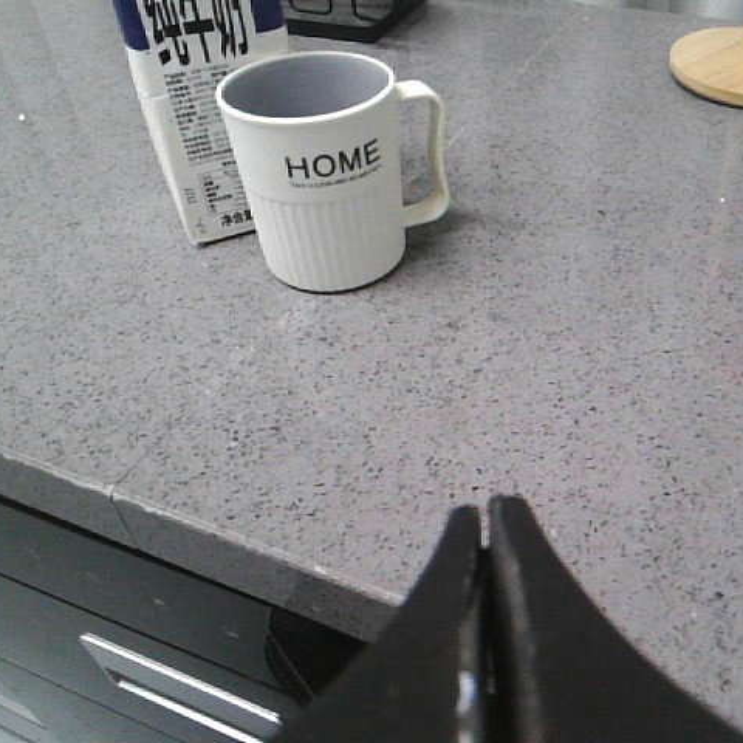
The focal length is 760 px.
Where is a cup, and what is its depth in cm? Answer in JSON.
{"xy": [311, 123], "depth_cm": 33.0}
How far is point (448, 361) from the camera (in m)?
0.356
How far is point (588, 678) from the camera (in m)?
0.069
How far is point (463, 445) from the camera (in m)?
0.318
